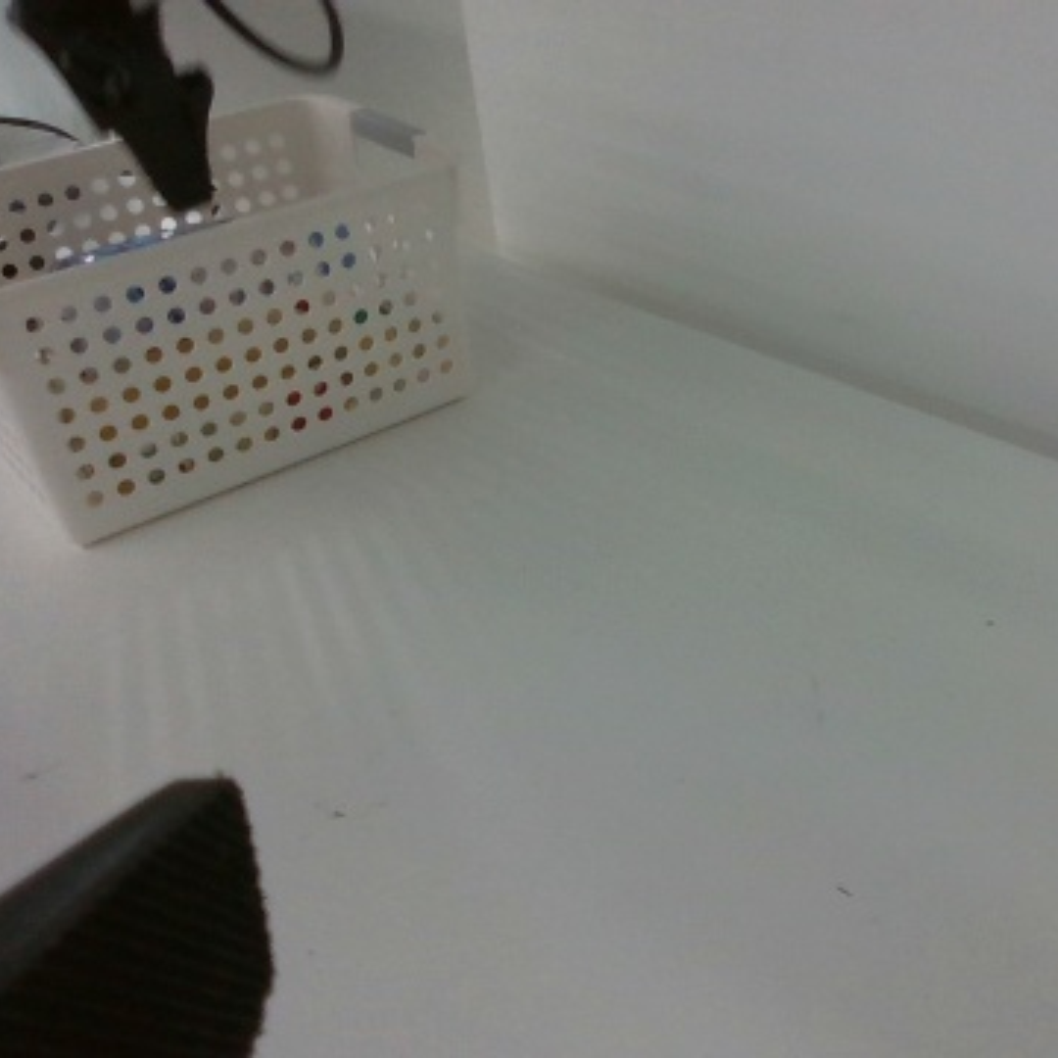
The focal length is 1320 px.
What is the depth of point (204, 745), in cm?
53.4
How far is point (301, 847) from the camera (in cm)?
48.4
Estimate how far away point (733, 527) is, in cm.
64.4
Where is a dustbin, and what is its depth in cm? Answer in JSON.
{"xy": [207, 354], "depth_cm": 66.7}
